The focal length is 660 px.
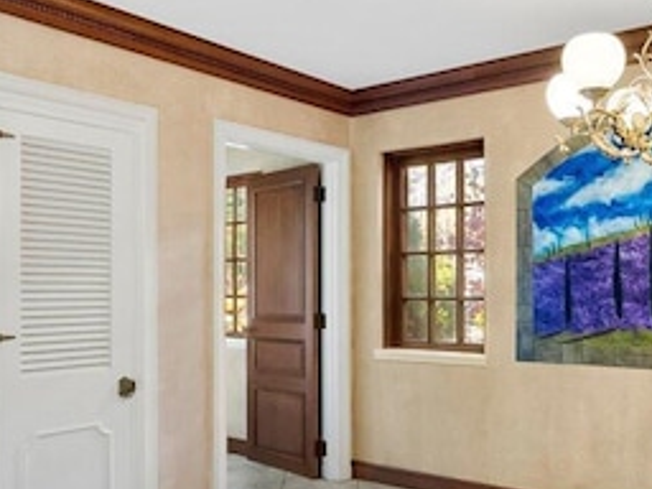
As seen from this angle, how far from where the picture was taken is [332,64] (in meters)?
4.16

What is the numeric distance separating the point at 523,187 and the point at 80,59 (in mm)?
2330

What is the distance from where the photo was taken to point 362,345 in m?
4.61

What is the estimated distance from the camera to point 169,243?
3.84m

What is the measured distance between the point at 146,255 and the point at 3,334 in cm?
72

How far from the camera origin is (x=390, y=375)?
4433 mm

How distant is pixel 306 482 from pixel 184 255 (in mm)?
1813

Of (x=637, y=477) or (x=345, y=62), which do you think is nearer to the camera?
(x=637, y=477)

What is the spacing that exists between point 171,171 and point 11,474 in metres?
1.60

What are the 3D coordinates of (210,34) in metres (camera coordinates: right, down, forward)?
(-0.55, -1.11, 3.86)

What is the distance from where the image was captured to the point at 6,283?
3306 mm

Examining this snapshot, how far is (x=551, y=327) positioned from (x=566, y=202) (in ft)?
2.37

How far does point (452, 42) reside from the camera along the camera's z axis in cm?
360

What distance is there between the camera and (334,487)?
14.5 feet

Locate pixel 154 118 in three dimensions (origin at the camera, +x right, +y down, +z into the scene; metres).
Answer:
(-0.82, -0.64, 3.81)

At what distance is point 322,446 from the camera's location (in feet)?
15.3

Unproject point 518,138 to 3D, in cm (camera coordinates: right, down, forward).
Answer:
(115, -63, 379)

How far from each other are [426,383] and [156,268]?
5.67 ft

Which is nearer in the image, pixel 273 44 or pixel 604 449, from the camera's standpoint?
pixel 604 449

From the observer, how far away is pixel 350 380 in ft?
15.2

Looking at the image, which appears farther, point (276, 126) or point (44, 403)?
point (276, 126)
